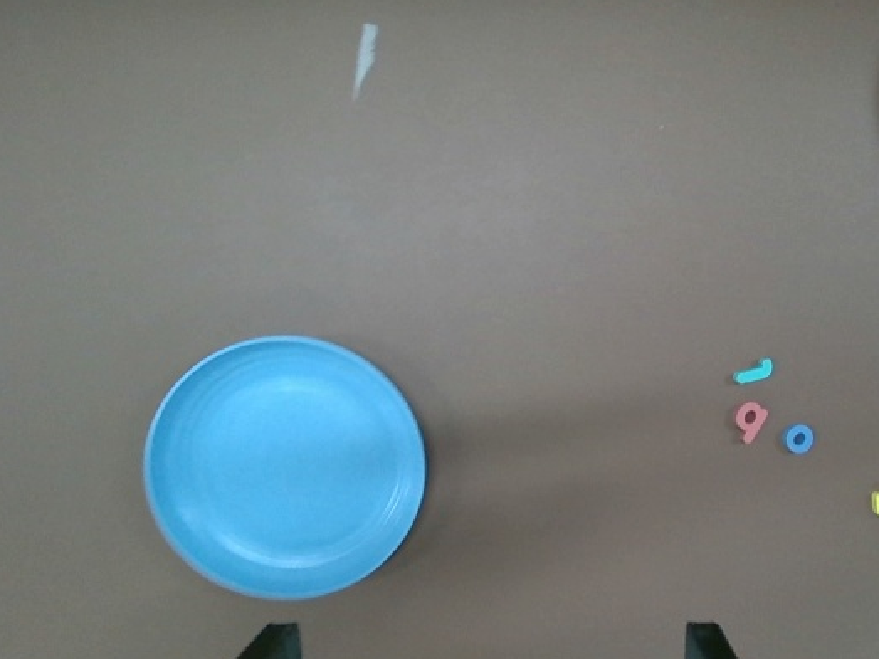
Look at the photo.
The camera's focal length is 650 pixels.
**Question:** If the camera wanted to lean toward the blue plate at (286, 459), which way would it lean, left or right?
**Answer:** Left.

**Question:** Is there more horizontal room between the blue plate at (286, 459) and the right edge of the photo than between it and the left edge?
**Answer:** Yes.

